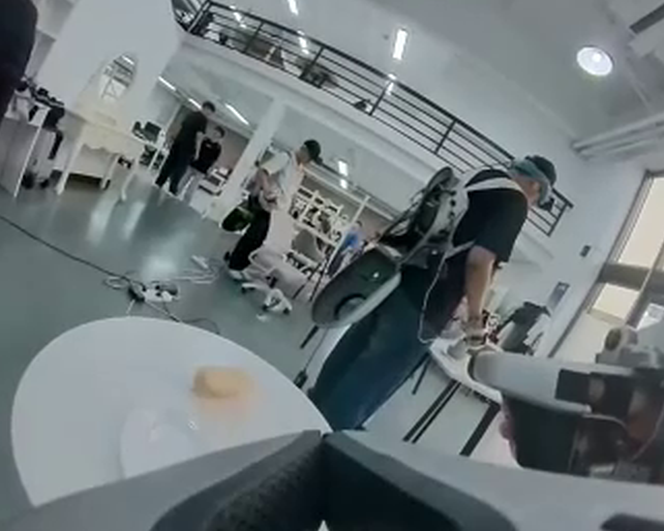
Tell me which of the sponge at 216,383 and the spot at 483,356 sits nearer to the lens.
Answer:
the spot at 483,356
Guess how far the spot at 129,277 is from the lens.
Answer:
~1.91 meters
What's the spatial distance between the sponge at 216,383 and the spot at 483,356?
Answer:
~0.41 meters
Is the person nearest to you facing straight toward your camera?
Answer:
No, the nearest person is turned to the side and looking down.
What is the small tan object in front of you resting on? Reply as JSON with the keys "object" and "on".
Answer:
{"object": "small tan object", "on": "round white table"}
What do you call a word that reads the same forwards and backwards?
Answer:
A word that reads the same in both directions is called a palindrome.
In this image, which is closer: the spot at 58,459 or the spot at 87,40?
Answer:
the spot at 58,459
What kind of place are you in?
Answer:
You are in a bright, open indoor workspace with white walls and an upper level.
